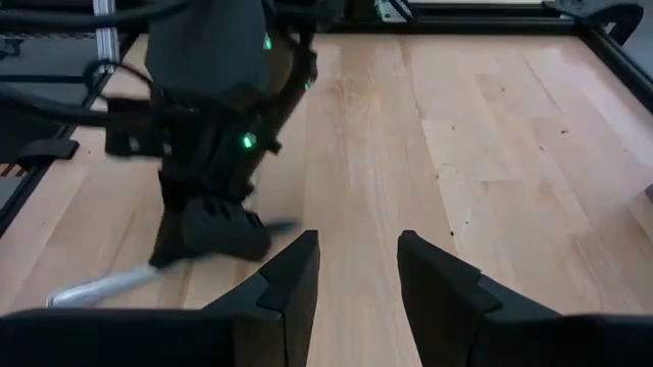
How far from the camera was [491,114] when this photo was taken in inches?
16.55

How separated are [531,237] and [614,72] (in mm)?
352

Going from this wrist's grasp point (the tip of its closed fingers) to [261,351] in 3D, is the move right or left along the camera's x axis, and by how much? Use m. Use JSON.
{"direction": "left", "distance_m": 0.020}

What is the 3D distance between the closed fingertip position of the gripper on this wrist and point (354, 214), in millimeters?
217

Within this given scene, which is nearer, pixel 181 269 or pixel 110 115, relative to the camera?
pixel 110 115

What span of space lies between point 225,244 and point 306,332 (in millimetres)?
149

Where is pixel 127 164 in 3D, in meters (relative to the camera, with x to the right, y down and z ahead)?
(-0.224, -0.023, 0.365)

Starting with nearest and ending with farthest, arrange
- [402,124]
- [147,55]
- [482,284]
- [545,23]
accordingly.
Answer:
1. [482,284]
2. [147,55]
3. [402,124]
4. [545,23]

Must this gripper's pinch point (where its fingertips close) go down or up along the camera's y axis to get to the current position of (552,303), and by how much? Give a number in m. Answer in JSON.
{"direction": "down", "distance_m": 0.079}

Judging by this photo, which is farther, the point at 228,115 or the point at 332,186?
the point at 332,186

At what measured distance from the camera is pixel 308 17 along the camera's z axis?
0.208m

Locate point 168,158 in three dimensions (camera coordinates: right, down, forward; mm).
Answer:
(-108, -18, 223)

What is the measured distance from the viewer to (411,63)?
0.493 metres

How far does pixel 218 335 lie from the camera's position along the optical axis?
35mm

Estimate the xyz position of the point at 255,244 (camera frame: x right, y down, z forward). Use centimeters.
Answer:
(-5.1, 4.1, 23.0)

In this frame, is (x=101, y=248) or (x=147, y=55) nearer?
(x=147, y=55)

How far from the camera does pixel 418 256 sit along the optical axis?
8.5 cm

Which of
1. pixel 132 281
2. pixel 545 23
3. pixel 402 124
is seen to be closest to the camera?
pixel 132 281

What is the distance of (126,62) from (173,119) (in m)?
0.380

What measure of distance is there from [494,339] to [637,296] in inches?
12.80

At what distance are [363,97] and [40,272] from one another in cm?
38.8

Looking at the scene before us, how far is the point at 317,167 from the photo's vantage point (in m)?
0.363

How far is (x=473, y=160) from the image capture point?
371 mm

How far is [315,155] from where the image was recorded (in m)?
0.375

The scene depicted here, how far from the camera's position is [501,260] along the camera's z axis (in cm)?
29.4

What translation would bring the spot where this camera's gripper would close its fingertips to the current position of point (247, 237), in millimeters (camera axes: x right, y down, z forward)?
(-66, 17, 116)

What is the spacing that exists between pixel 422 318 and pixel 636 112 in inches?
20.49
